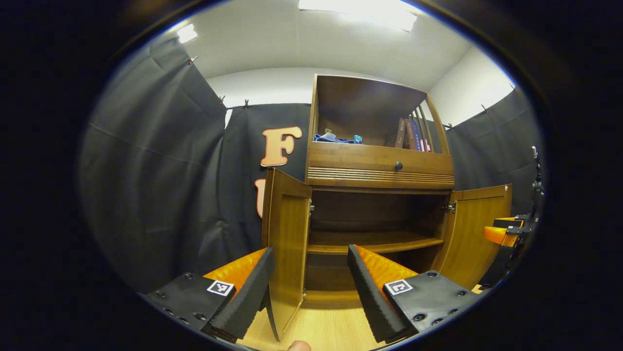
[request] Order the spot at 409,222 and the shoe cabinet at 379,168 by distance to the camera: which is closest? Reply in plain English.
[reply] Measured from the camera, the closer of the spot at 409,222 and the shoe cabinet at 379,168 is the shoe cabinet at 379,168.
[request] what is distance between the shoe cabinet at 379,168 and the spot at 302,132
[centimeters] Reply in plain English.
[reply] The vector from the shoe cabinet at 379,168 to the spot at 302,132 has a length of 71.5 centimetres.
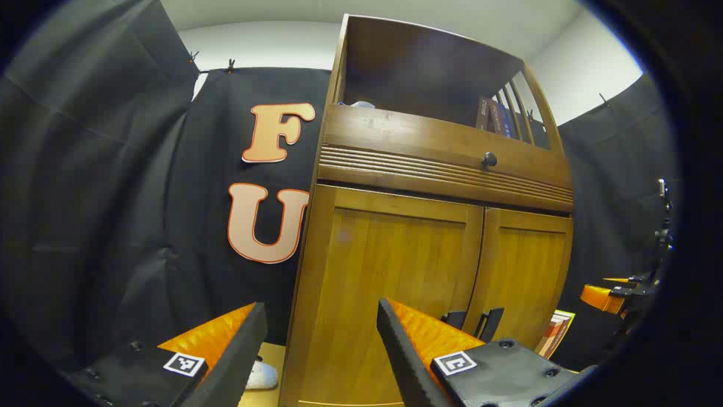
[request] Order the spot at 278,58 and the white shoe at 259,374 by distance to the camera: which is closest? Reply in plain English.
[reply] Measured from the camera, the closer of the spot at 278,58 and the white shoe at 259,374 is the white shoe at 259,374.
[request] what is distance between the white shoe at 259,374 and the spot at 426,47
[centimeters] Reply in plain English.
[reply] The vector from the white shoe at 259,374 to the spot at 426,47 has a length of 116.7 centimetres.
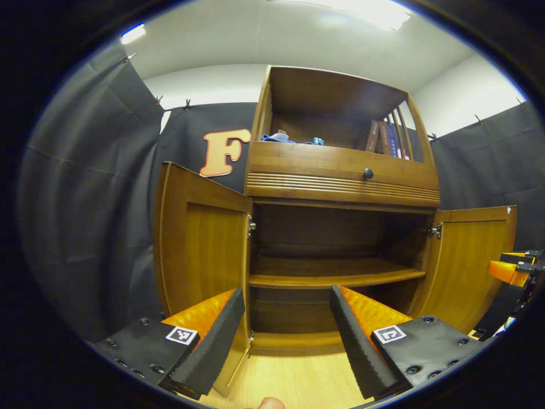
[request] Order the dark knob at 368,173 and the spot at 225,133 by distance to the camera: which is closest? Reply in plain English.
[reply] Measured from the camera, the closer of the dark knob at 368,173 and the spot at 225,133 is the dark knob at 368,173.
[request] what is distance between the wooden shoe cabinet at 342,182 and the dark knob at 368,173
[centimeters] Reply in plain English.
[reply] The vector from the wooden shoe cabinet at 342,182 to the dark knob at 368,173 has a length of 7.0 centimetres.
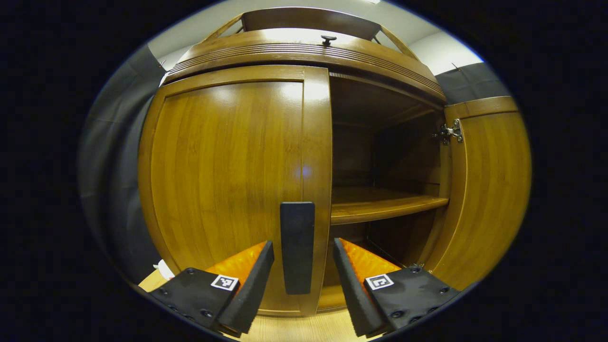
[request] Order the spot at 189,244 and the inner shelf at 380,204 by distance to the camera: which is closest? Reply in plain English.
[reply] Measured from the camera, the closer of the spot at 189,244 and the inner shelf at 380,204 is the spot at 189,244.
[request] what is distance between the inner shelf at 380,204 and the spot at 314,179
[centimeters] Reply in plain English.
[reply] The vector from the inner shelf at 380,204 to the spot at 314,179 has a length of 13.5 centimetres.
